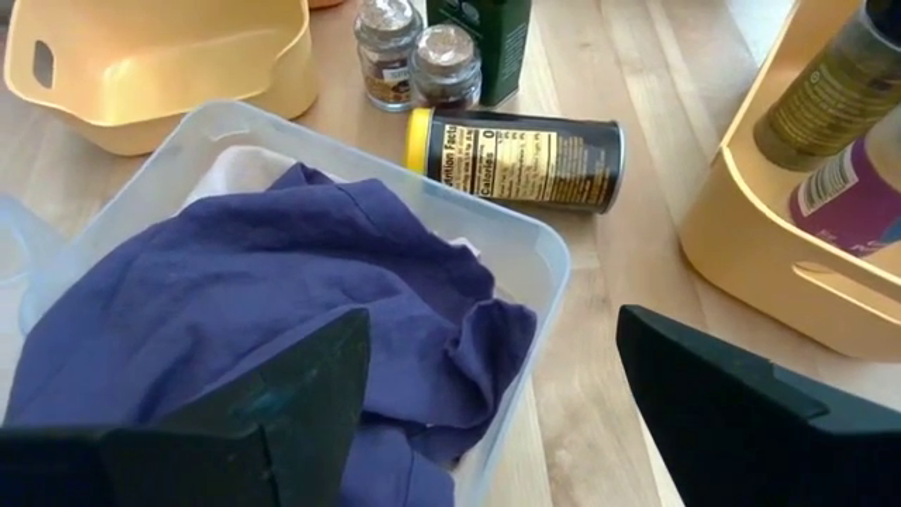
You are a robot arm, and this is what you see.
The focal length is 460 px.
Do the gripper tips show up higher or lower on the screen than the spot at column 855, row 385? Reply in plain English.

The gripper tips are higher in the photo.

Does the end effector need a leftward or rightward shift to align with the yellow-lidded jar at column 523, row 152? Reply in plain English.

To center on the yellow-lidded jar at column 523, row 152, the arm must translate right.

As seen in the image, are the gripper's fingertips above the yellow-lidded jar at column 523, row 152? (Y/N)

N.

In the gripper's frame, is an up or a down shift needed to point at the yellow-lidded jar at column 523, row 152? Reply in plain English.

In the end effector's frame, the vertical direction toward the yellow-lidded jar at column 523, row 152 is up.

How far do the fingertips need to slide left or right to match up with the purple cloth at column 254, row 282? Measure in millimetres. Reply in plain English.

I need to move sideways to line up with the purple cloth at column 254, row 282, and the move is 83 mm to the left.

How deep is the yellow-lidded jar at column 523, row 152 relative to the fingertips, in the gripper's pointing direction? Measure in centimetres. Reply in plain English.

To be level with the yellow-lidded jar at column 523, row 152, the gripper must still advance 13.5 cm.

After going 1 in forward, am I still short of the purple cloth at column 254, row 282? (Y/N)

Y

